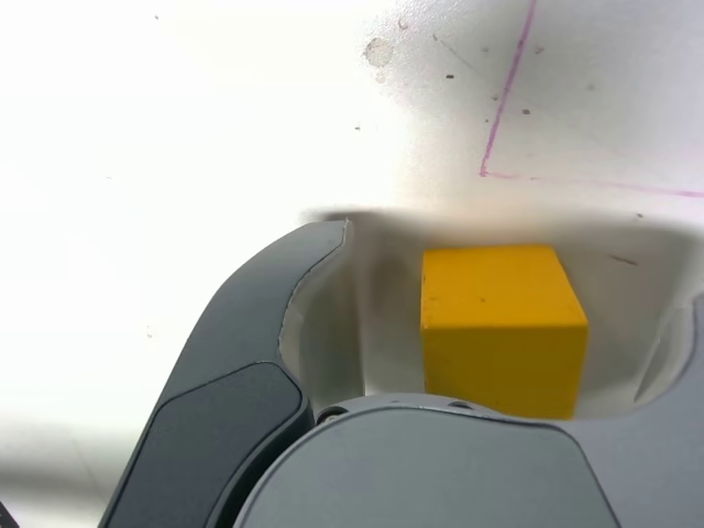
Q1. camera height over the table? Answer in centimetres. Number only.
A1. 12.7

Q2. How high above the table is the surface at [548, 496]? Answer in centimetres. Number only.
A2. 9.6

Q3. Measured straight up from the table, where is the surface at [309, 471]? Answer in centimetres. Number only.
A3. 9.6

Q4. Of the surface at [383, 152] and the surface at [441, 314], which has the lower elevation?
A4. surface at [383, 152]

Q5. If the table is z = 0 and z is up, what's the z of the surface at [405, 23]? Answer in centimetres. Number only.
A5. 0.0

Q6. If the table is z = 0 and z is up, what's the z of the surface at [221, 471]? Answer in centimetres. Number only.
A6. 9.5

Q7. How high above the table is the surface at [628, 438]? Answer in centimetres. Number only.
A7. 8.7

